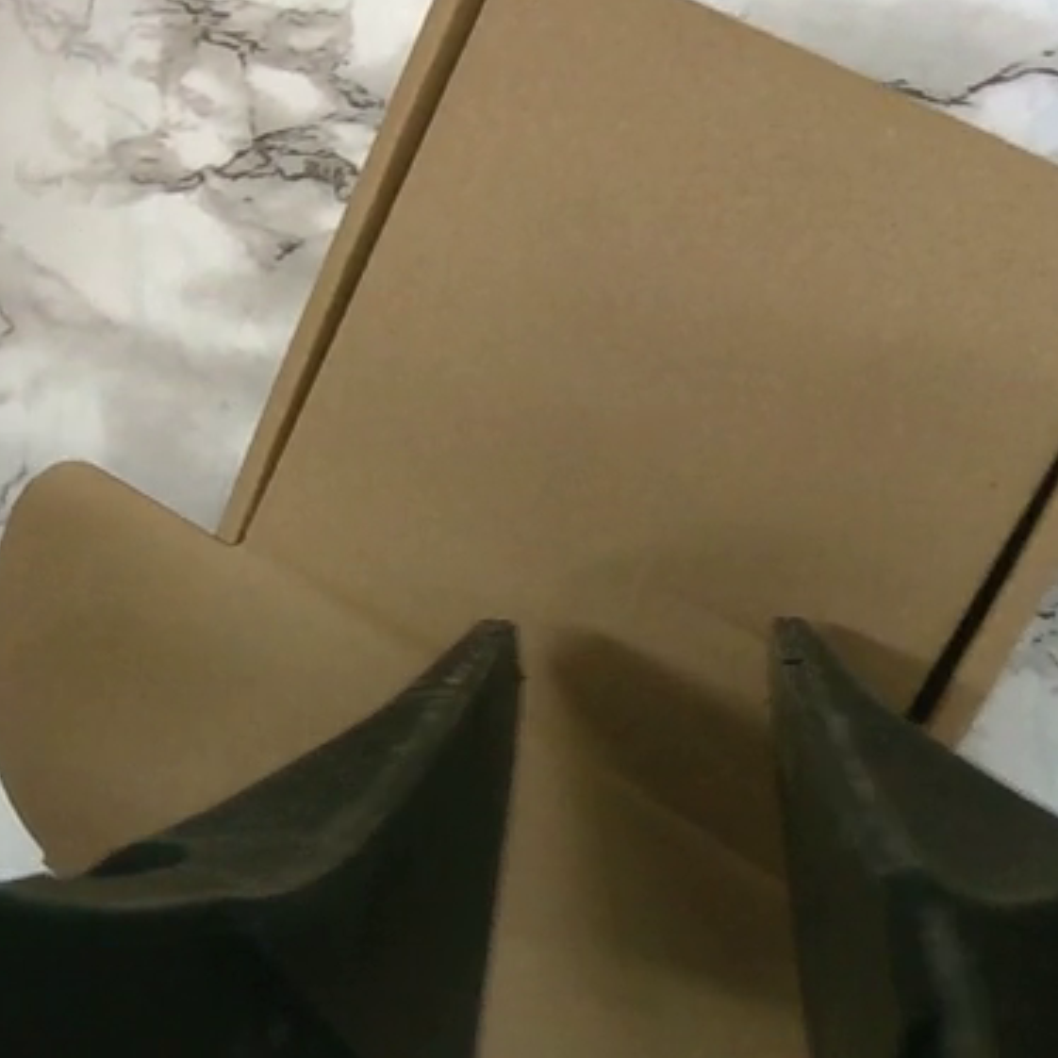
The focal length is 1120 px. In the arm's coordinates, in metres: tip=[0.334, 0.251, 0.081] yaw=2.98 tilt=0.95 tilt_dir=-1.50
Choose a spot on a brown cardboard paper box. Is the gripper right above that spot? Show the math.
Brown cardboard paper box: pixel (694, 338)
Where the gripper would land: (654, 644)
Offset right in the image ≈ 0.007 m
Offset up in the image ≈ 0.042 m
Image right, in the arm's axes = (cos(yaw), sin(yaw)) = (cos(2.98), sin(2.98)) = (-0.987, 0.161)
Image up, in the arm's axes = (-sin(yaw), cos(yaw)) = (-0.161, -0.987)
Move = offset right × image right + offset up × image up = 0.007 × (-0.987, 0.161) + 0.042 × (-0.161, -0.987) = (-0.014, -0.040) m
New position = tip + move = (0.334, 0.251) + (-0.014, -0.040) = (0.320, 0.211) m
Distance to move = √((-0.014)² + (-0.040)²) = 0.042 m
Lined up (within 0.02 m)? 0.042 ≥ 0.02, so no
